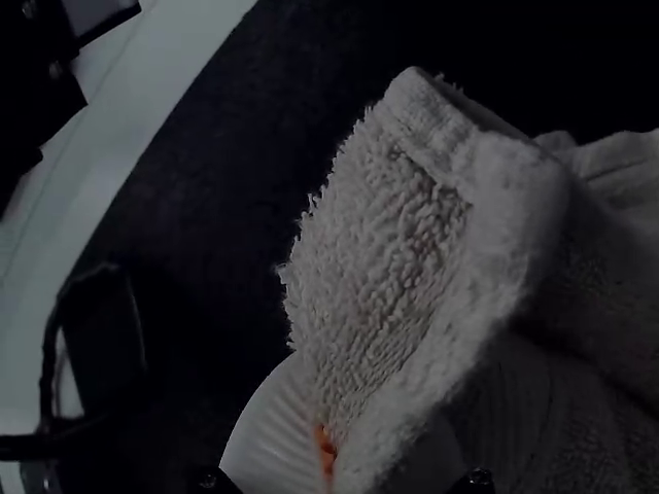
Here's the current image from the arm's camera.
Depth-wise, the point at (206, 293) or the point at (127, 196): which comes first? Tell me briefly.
The point at (206, 293) is closest.
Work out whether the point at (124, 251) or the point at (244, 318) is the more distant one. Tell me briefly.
The farther one is the point at (124, 251).
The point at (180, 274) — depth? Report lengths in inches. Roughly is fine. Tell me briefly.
Depth: 13 inches.
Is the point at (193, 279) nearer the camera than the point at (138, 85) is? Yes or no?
yes
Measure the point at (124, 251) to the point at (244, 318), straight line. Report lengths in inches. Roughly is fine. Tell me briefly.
Around 5 inches, point to point.
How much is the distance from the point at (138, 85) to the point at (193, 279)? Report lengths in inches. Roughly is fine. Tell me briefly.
8 inches or so.
